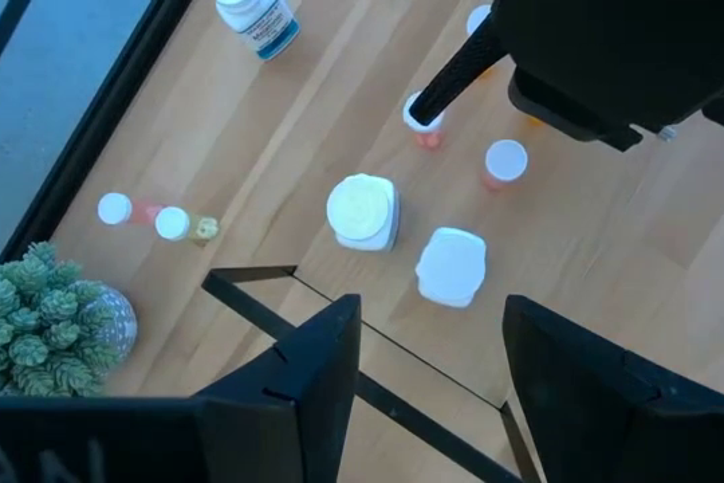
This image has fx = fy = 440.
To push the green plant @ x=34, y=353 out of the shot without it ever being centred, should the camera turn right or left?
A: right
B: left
A
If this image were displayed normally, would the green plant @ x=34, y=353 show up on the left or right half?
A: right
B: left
B
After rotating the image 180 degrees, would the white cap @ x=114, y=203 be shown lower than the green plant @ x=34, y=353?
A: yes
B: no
A
